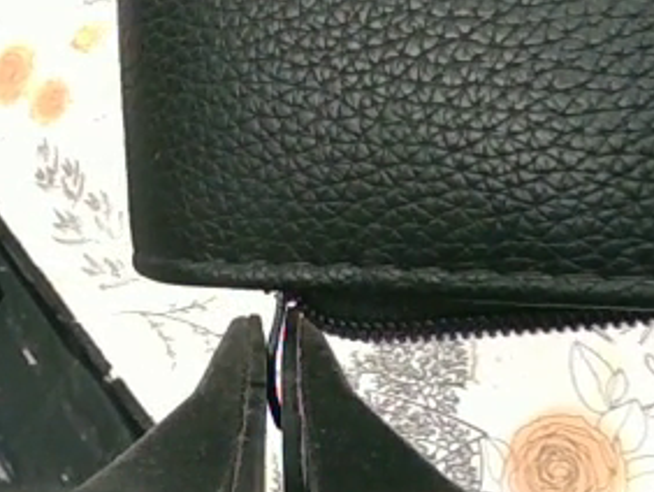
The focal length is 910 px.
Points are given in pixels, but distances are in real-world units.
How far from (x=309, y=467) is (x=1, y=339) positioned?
40.2 centimetres

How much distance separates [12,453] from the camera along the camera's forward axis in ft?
1.412

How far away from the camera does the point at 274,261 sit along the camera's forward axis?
3.85 inches

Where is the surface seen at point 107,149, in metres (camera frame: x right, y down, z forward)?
(-0.109, -0.048, 0.446)

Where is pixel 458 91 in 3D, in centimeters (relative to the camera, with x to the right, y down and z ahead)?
(1.3, -1.5, 8.9)

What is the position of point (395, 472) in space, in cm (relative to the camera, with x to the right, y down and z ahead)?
(0.6, 2.1, 8.5)

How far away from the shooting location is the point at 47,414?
0.426 metres

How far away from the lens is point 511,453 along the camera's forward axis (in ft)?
1.056

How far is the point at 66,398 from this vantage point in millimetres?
424

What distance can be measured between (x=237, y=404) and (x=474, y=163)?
0.123 feet

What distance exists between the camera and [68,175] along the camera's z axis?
1.492ft

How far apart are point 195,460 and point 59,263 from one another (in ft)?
1.232

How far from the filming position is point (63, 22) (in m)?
0.484

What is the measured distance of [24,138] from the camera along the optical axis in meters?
0.476

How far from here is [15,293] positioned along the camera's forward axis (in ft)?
1.501
